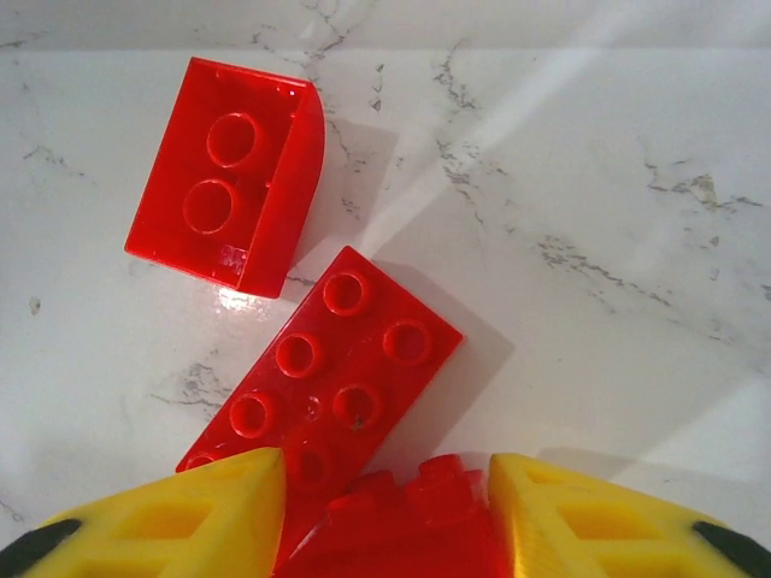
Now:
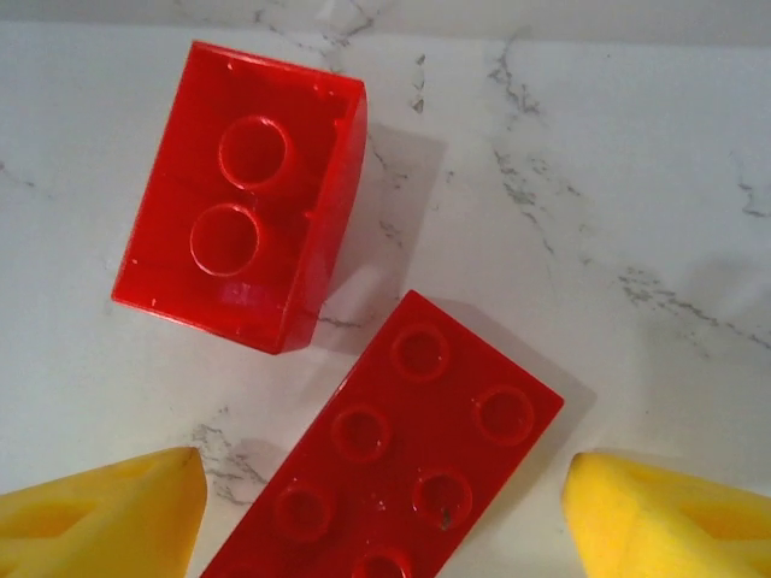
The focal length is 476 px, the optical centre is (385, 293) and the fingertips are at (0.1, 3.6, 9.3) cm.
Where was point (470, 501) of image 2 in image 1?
[377, 409]
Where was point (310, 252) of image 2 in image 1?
[268, 214]
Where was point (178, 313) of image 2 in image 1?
[172, 261]
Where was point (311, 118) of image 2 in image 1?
[275, 112]
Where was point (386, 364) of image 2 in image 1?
[320, 302]
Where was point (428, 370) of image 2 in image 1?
[350, 306]
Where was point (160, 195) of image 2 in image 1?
[163, 173]
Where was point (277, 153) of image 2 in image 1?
[250, 140]
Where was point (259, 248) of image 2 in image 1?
[233, 212]
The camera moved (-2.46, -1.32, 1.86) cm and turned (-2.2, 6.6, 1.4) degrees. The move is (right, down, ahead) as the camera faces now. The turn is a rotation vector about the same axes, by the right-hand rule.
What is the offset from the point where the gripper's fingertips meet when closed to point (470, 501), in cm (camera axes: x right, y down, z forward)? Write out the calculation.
Same point in image 1: (377, 409)
Lens distortion: small
With the camera's turn undone = (377, 409) rotated by (2.2, -6.6, -1.4) degrees = (325, 391)
Parallax in x = 325 − 470 = -145 px
Pixels from centre = 325 − 385 = -60 px
Depth = (focal length × move right − pixels from centre × move ahead) ÷ parallax = (476 × (-2.46) − (-60) × 1.86) ÷ (-145) = (-1170.96 − (-111.6)) ÷ (-145) = -1059.36 ÷ (-145) = 7.3 cm
Right of the camera = (x − centre x) × depth ÷ focal length = (470 − 385) × 7.3 ÷ 476 = 1.3 cm
Down from the camera = (y − centre y) × depth ÷ focal length = (501 − 293) × 7.3 ÷ 476 = 3.2 cm
From the fingertips = (right, down, depth) − fingertips = (1.3, 3.2, 7.3) − (0.1, 3.6, 9.3) = (1.2, -0.4, -2.0) cm
Is that point where the fingertips would close? maybe
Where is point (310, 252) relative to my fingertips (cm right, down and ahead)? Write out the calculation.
Same point in image 1: (268, 214)
Lens distortion: small
With the camera's turn undone = (268, 214) rotated by (2.2, -6.6, -1.4) degrees = (205, 196)
Parallax in x = 205 − 310 = -105 px
Pixels from centre = 205 − 385 = -180 px
Depth = (focal length × move right − pixels from centre × move ahead) ÷ parallax = (476 × (-2.46) − (-180) × 1.86) ÷ (-105) = (-1170.96 − (-334.8)) ÷ (-105) = -836.16 ÷ (-105) = 8.0 cm
Right of the camera = (x − centre x) × depth ÷ focal length = (310 − 385) × 8.0 ÷ 476 = -1.3 cm
Down from the camera = (y − centre y) × depth ÷ focal length = (252 − 293) × 8.0 ÷ 476 = -0.7 cm
From the fingertips = (right, down, depth) − fingertips = (-1.3, -0.7, 8.0) − (0.1, 3.6, 9.3) = (-1.4, -4.3, -1.3) cm
Is that point where the fingertips would close? no
